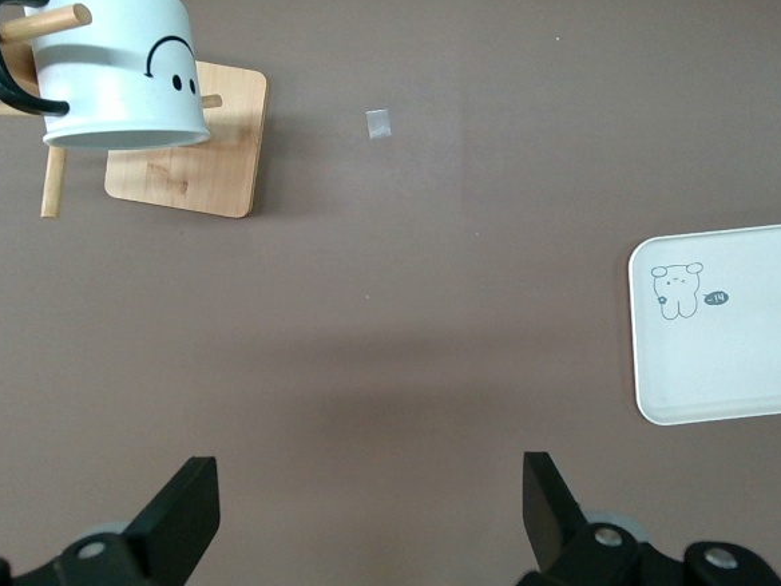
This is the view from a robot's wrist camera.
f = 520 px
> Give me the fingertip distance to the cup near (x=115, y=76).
25.4 cm
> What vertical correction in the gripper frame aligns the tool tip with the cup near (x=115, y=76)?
up 15.7 cm
